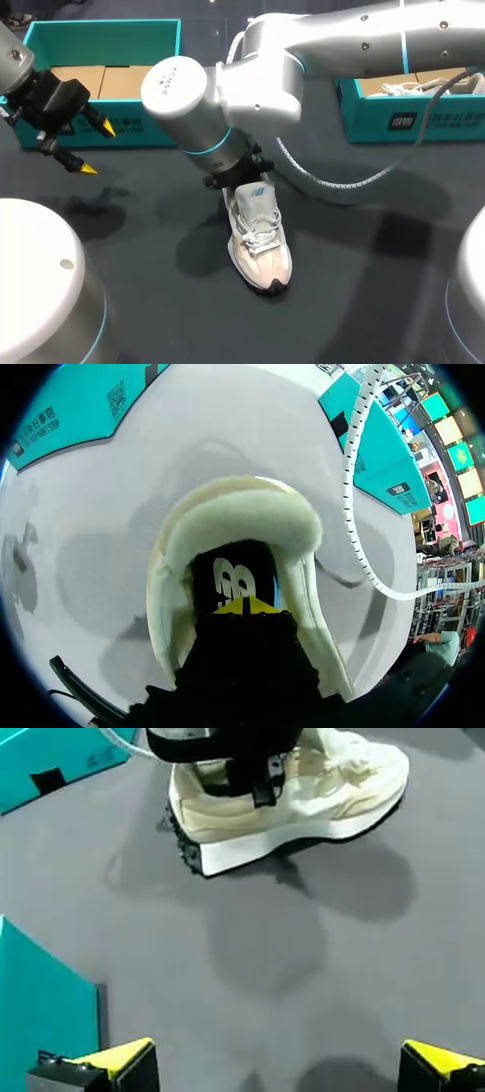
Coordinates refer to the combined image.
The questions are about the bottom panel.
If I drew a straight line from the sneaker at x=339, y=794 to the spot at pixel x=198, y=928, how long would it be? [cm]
19.7
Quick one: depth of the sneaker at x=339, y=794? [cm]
32.1
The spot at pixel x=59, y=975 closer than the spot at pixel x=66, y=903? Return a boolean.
true
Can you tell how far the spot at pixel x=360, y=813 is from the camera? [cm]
34.0
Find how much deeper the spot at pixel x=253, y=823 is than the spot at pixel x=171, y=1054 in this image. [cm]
4.9
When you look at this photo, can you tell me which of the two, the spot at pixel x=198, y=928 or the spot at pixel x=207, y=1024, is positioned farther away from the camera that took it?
spot at pixel x=198, y=928
